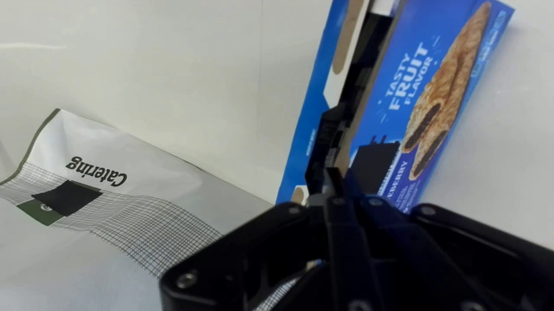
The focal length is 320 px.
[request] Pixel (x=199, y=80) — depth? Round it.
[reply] 39 cm
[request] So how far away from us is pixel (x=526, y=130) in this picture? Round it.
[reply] 26 cm
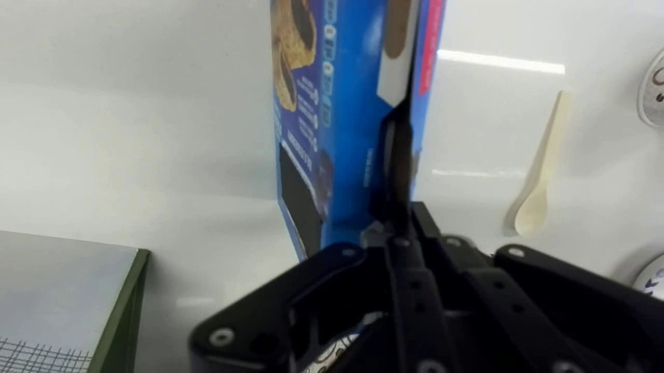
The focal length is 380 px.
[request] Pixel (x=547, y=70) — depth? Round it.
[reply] 31 cm
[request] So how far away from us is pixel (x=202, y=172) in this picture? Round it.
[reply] 30 cm
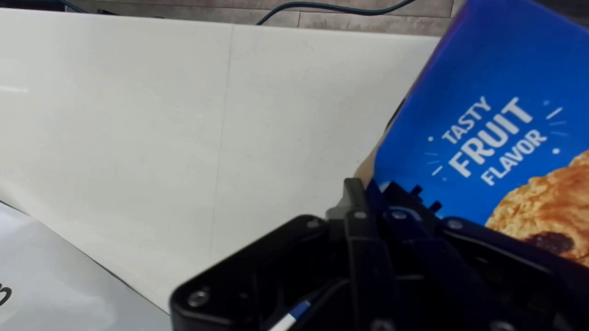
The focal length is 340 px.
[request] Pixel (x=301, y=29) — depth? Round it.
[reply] 22 cm
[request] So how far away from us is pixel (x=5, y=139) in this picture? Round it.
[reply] 38 cm
